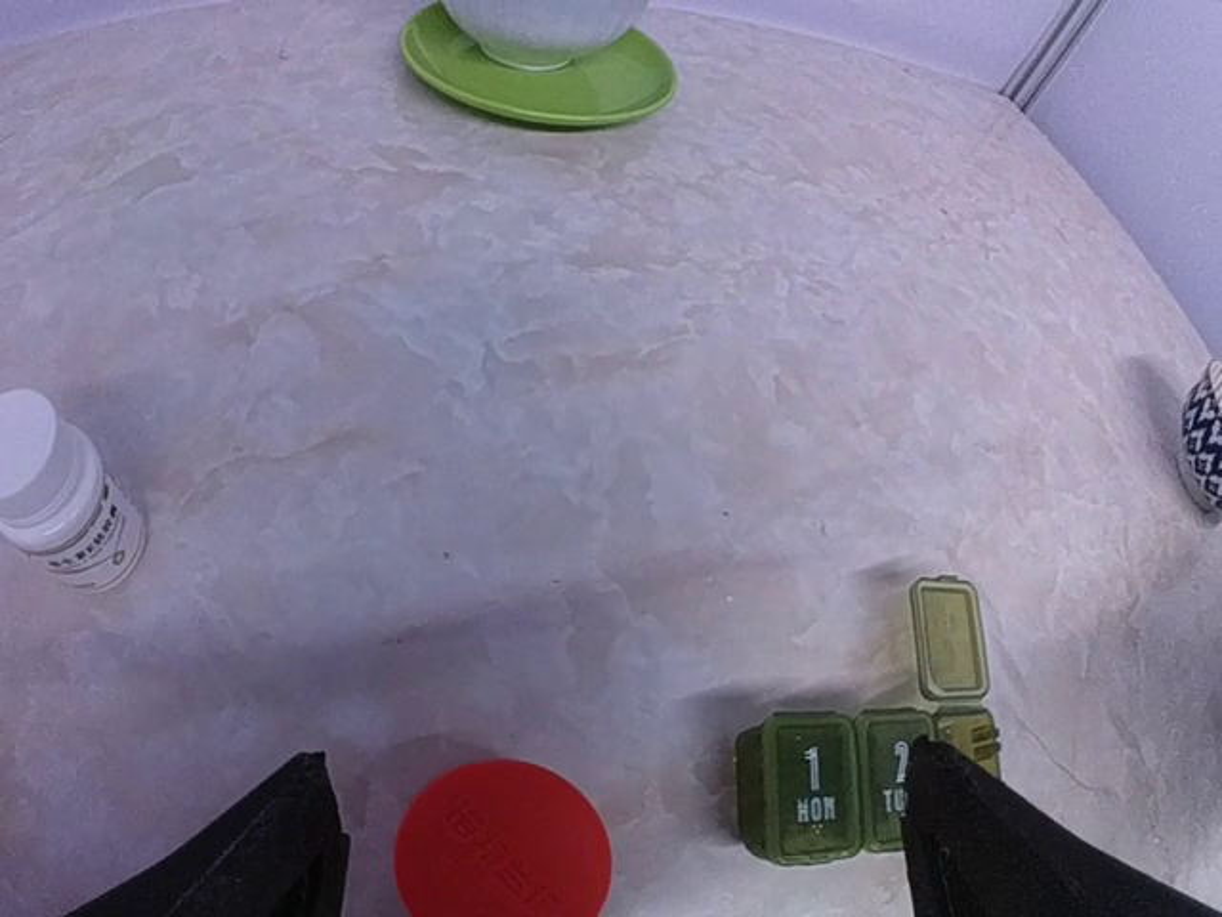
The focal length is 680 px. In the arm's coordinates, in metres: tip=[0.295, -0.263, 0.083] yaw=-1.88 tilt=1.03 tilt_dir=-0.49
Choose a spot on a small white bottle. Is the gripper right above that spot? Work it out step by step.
Small white bottle: pixel (65, 514)
Where the gripper would land: (567, 803)
Error right in the image ≈ -0.121 m
Error up in the image ≈ 0.048 m
Image right, in the arm's axes = (cos(yaw), sin(yaw)) = (cos(-1.88), sin(-1.88)) = (-0.304, -0.953)
Image up, in the arm's axes = (-sin(yaw), cos(yaw)) = (0.953, -0.304)
Move = error right × image right + error up × image up = -0.121 × (-0.304, -0.953) + 0.048 × (0.953, -0.304) = (0.083, 0.101) m
New position = tip + move = (0.295, -0.263) + (0.083, 0.101) = (0.378, -0.162) m
Distance to move = √(0.083² + 0.101²) = 0.131 m
Lined up (within 0.02 m)? 0.131 ≥ 0.02, so no
